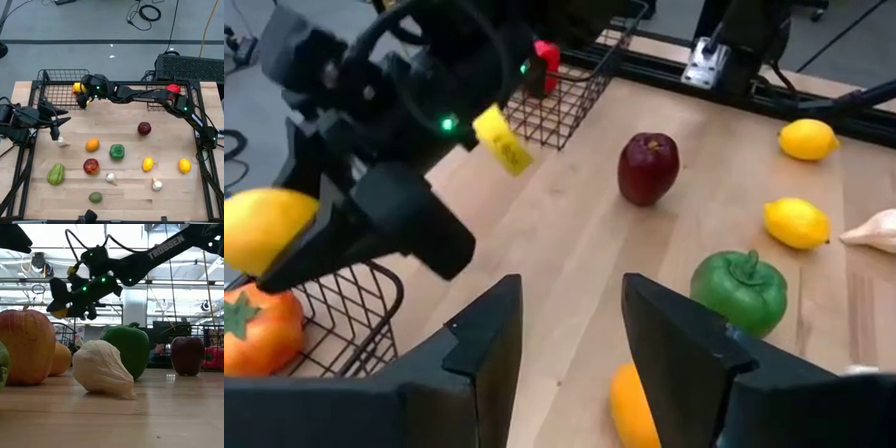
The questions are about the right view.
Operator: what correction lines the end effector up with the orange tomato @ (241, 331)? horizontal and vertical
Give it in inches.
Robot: left 9.5 inches / down 5.1 inches
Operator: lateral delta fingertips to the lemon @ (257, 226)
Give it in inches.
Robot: left 6.2 inches
